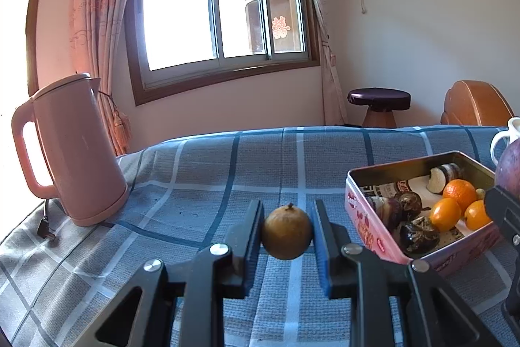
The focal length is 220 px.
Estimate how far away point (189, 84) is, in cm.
113.4
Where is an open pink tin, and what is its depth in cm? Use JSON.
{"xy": [369, 219], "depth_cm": 19.2}
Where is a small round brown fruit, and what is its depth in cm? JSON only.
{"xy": [286, 231], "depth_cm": 9.7}
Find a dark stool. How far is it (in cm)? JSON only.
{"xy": [378, 109], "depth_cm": 184.7}
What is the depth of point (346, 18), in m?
2.13
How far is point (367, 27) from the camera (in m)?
2.06
